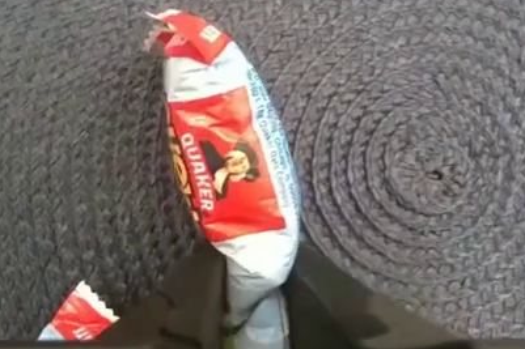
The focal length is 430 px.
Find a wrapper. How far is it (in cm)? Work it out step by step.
Pixel: (229, 147)
Edges: (194, 218), (299, 197)
Apparent size = √((299 - 194)² + (218 - 197)²) = 107 px
True size ≈ 2.2 cm
Distance from the camera = focal length · true size / apparent size = 430 · 2.2 / 107 = 8.8 cm
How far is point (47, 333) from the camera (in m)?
0.10
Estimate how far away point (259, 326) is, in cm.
8.6
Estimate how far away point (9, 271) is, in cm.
10.8
